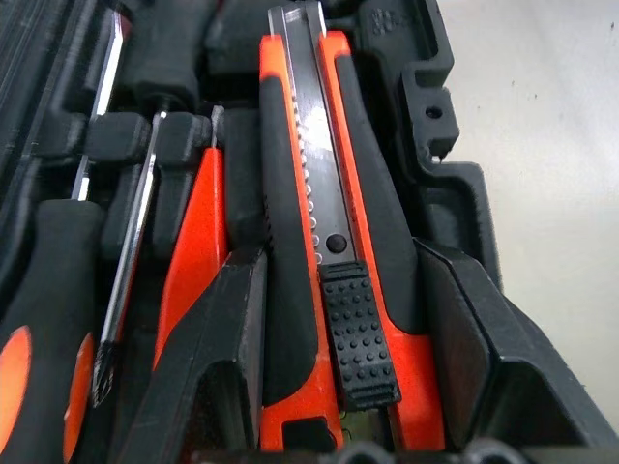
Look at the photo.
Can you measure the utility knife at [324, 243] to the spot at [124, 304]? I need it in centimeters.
Approximately 5 cm
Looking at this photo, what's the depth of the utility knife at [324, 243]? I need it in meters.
Approximately 0.10 m
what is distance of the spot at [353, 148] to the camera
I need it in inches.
Approximately 4 in
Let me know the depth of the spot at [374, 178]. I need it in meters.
Approximately 0.10 m
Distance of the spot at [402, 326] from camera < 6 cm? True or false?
False
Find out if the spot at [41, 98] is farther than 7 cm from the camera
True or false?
True
